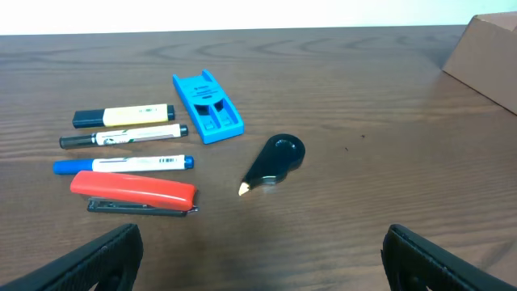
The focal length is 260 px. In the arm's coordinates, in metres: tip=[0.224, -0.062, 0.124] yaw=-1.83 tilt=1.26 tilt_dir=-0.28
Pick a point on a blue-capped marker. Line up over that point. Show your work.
Blue-capped marker: pixel (117, 165)
Spot straight below the gripper: below the picture
Error right in the picture ≈ -0.139 m
Error up in the picture ≈ 0.135 m
Picture right, in the arm's axes = (cos(yaw), sin(yaw)) = (cos(-1.83), sin(-1.83)) = (-0.256, -0.967)
Picture up, in the arm's axes = (-sin(yaw), cos(yaw)) = (0.967, -0.256)
Move = error right × picture right + error up × picture up = -0.139 × (-0.256, -0.967) + 0.135 × (0.967, -0.256) = (0.166, 0.100) m
New position = tip + move = (0.224, -0.062) + (0.166, 0.100) = (0.390, 0.038) m
Length of the move = √(0.166² + 0.100²) = 0.194 m
Lined up already (within 0.02 m)? 0.194 ≥ 0.02, so no
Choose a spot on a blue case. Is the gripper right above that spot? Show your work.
Blue case: pixel (211, 108)
Spot straight below the gripper: below the picture
Error right in the picture ≈ -0.054 m
Error up in the picture ≈ 0.227 m
Picture right, in the arm's axes = (cos(yaw), sin(yaw)) = (cos(-1.83), sin(-1.83)) = (-0.256, -0.967)
Picture up, in the arm's axes = (-sin(yaw), cos(yaw)) = (0.967, -0.256)
Move = error right × picture right + error up × picture up = -0.054 × (-0.256, -0.967) + 0.227 × (0.967, -0.256) = (0.233, -0.006) m
New position = tip + move = (0.224, -0.062) + (0.233, -0.006) = (0.457, -0.068) m
Length of the move = √(0.233² + (-0.006)²) = 0.233 m
Lined up (within 0.02 m)? 0.233 ≥ 0.02, so no
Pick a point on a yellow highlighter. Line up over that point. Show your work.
Yellow highlighter: pixel (115, 116)
Spot straight below the gripper: below the picture
Error right in the picture ≈ -0.169 m
Error up in the picture ≈ 0.210 m
Picture right, in the arm's axes = (cos(yaw), sin(yaw)) = (cos(-1.83), sin(-1.83)) = (-0.256, -0.967)
Picture up, in the arm's axes = (-sin(yaw), cos(yaw)) = (0.967, -0.256)
Move = error right × picture right + error up × picture up = -0.169 × (-0.256, -0.967) + 0.210 × (0.967, -0.256) = (0.246, 0.110) m
New position = tip + move = (0.224, -0.062) + (0.246, 0.110) = (0.470, 0.048) m
Length of the move = √(0.246² + 0.110²) = 0.269 m
Lined up already (within 0.02 m)? 0.269 ≥ 0.02, so no
